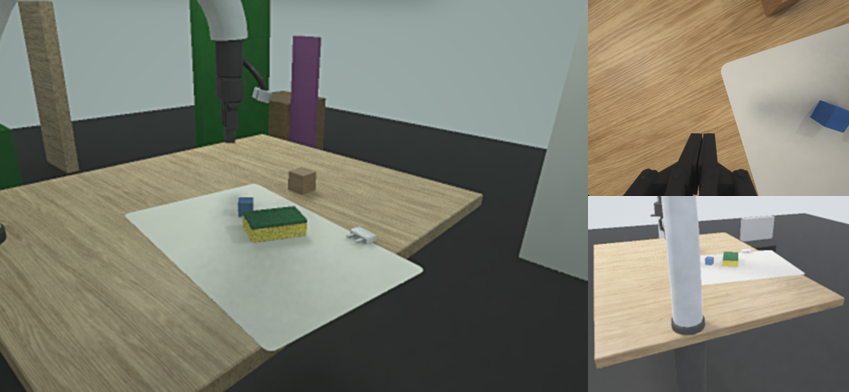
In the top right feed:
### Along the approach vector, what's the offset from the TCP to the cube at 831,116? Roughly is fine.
7 centimeters

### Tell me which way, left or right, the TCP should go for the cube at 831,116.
right

